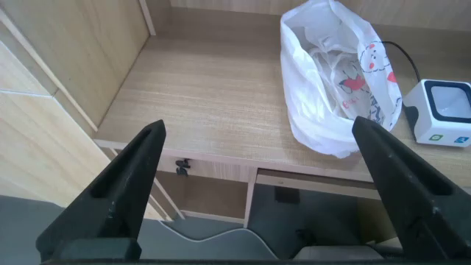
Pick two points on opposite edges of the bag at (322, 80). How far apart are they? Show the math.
Real span: about 19.2 cm
Edges: (284, 93), (387, 58)
Apparent span = sqrt((387 - 284)^2 + (93 - 58)^2) = 109 px
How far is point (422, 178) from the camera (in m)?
0.09
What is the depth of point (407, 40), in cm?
62.5
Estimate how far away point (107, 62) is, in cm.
46.4
